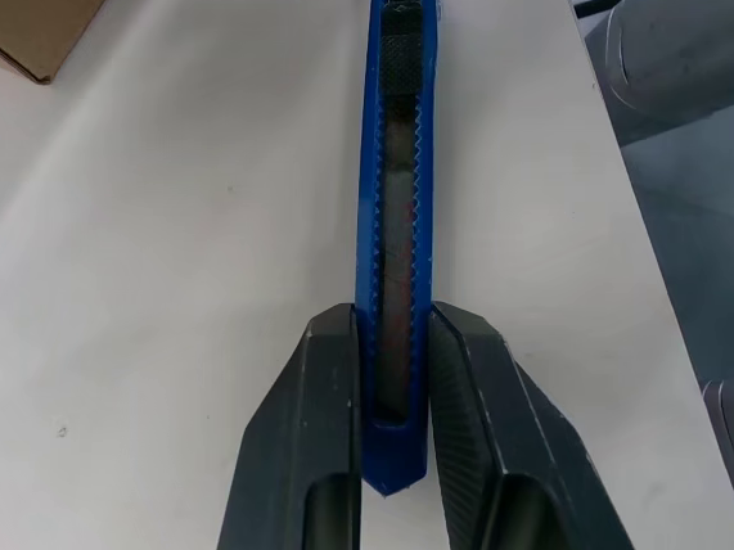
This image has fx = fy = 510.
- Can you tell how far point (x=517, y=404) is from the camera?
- approximately 67 millimetres
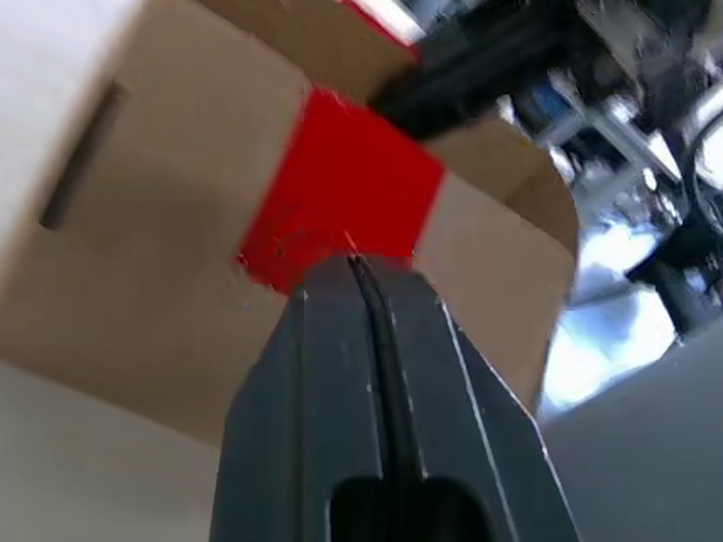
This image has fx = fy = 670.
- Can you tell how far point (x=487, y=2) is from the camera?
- approximately 220 millimetres
